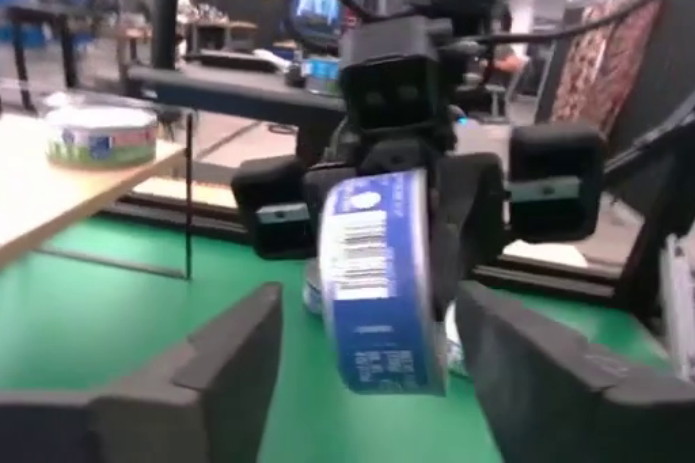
How far would the fingers have to move in a straight line to touch the can, in inches?
Answer: 1.1 in
